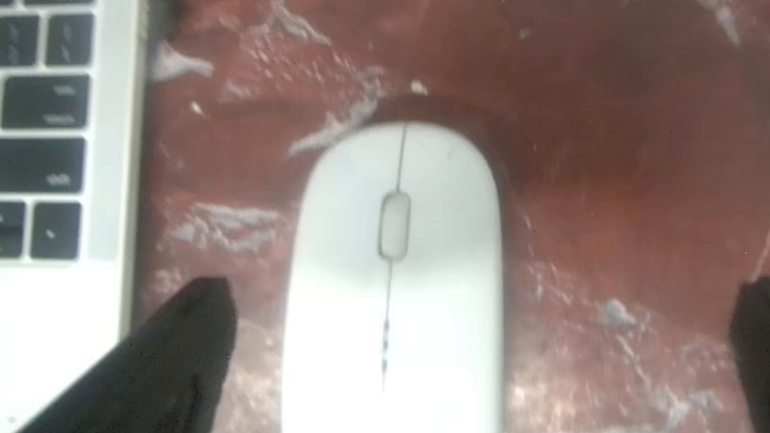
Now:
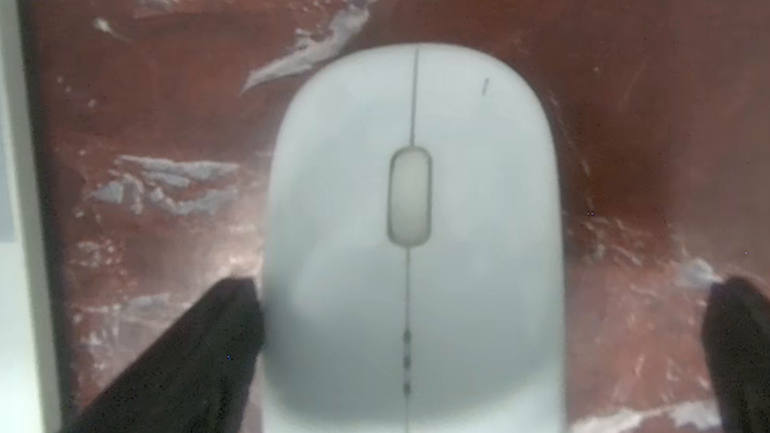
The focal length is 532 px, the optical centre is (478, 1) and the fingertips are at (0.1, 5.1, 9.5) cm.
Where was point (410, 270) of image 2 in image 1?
[391, 278]
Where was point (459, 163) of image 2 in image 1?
[430, 204]
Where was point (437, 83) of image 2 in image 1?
[418, 148]
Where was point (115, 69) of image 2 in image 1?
[200, 139]
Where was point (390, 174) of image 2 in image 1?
[381, 211]
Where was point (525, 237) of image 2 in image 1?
[476, 259]
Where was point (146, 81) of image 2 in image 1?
[220, 149]
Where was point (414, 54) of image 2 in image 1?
[403, 128]
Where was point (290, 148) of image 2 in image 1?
[313, 198]
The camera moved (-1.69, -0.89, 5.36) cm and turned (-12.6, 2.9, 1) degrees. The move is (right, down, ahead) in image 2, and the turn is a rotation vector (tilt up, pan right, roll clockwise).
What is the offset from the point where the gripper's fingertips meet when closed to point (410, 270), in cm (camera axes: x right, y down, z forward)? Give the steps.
Same point in image 1: (391, 278)
Lens distortion: small
Corrected for the turn = (391, 278) rotated by (12.6, -2.9, -1) degrees = (375, 146)
Parallax in y = 146 − 270 = -124 px
Pixels from centre = 146 − 1 = 145 px
Depth = (focal length × move down − pixels from centre × move ahead) ÷ parallax = (532 × (-0.89) − 145 × 5.36) ÷ (-124) = (-473.48 − 777.2) ÷ (-124) = -1250.68 ÷ (-124) = 10.1 cm
Right of the camera ≈ -1.3 cm
Down from the camera ≈ 4.8 cm
Offset = (right, down, depth) − fingertips = (-1.3, 4.8, 10.1) − (0.1, 5.1, 9.5) = (-1.4, -0.3, 0.6) cm
Between the fingers? maybe
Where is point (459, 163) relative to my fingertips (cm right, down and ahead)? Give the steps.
Same point in image 1: (430, 204)
Lens distortion: small
Corrected for the turn = (430, 204) rotated by (12.6, -2.9, -1) degrees = (408, 80)
Parallax in y = 80 − 163 = -83 px
Pixels from centre = 80 − 1 = 79 px
Depth = (focal length × move down − pixels from centre × move ahead) ÷ parallax = (532 × (-0.89) − 79 × 5.36) ÷ (-83) = (-473.48 − 423.44) ÷ (-83) = -896.92 ÷ (-83) = 10.8 cm
Right of the camera ≈ -0.4 cm
Down from the camera ≈ 3.1 cm
Offset = (right, down, depth) − fingertips = (-0.4, 3.1, 10.8) − (0.1, 5.1, 9.5) = (-0.5, -2.0, 1.3) cm
Between the fingers? no
